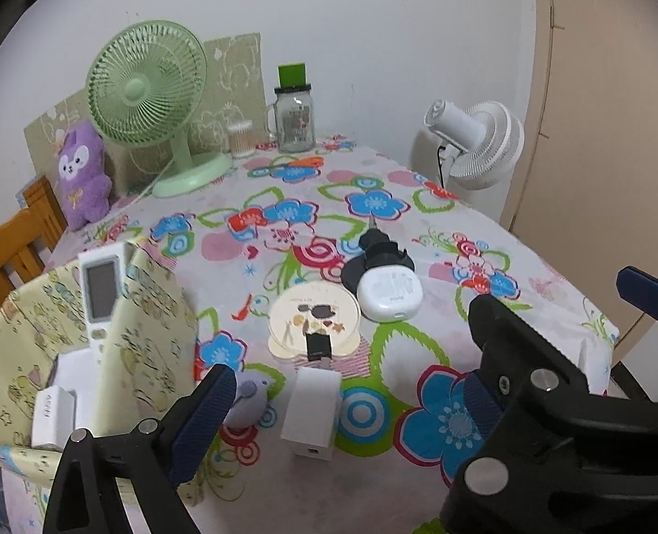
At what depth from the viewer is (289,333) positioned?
206mm

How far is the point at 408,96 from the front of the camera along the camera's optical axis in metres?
0.694

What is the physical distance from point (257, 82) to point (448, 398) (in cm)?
67.3

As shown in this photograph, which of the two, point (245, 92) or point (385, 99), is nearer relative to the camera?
point (245, 92)

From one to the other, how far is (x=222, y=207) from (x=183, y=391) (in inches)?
11.37

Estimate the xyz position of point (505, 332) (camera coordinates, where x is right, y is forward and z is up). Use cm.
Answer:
(5.1, 6.9, -1.8)

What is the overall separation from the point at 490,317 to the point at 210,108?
0.660 metres

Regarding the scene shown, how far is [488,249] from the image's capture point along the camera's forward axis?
28.1 centimetres

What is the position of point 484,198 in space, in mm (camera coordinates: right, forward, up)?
(680, 1102, 315)

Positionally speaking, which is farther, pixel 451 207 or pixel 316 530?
pixel 451 207

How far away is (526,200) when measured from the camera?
103.0cm

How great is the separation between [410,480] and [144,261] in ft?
0.685

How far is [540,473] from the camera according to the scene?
0.100ft

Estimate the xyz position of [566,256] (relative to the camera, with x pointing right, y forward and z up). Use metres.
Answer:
(1.019, 0.912, 0.066)

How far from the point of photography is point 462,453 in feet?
0.437

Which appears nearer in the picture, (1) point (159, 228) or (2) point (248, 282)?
(2) point (248, 282)

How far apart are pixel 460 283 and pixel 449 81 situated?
0.801 m

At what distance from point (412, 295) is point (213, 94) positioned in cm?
59.5

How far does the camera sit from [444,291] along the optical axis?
0.238 metres

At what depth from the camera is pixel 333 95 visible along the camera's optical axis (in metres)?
0.623

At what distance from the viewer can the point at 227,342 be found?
0.212 meters

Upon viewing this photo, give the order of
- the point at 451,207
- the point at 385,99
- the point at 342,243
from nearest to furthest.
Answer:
the point at 342,243
the point at 451,207
the point at 385,99

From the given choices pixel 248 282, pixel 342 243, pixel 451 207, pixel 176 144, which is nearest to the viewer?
pixel 248 282
